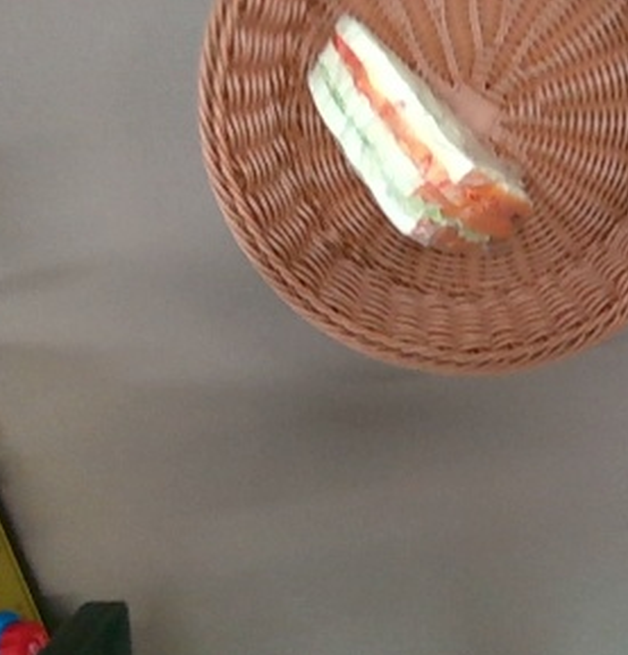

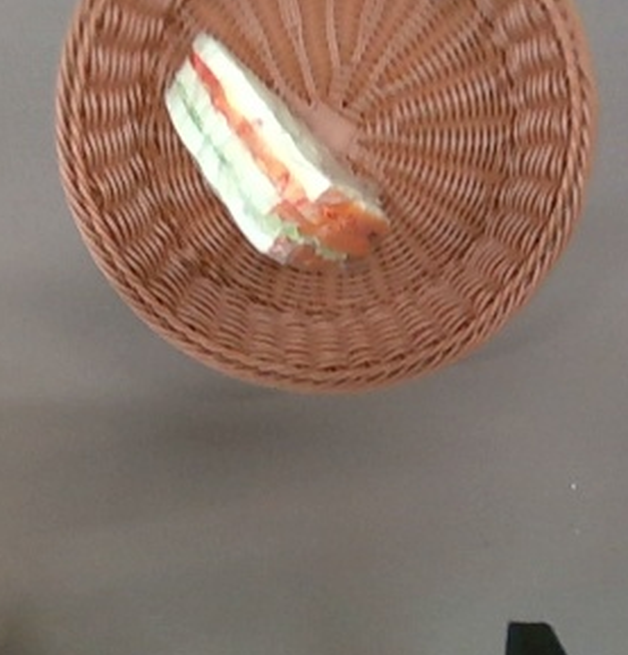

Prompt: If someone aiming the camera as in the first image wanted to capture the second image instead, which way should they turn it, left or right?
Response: Right.

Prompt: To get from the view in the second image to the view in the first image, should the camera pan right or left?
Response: Left.

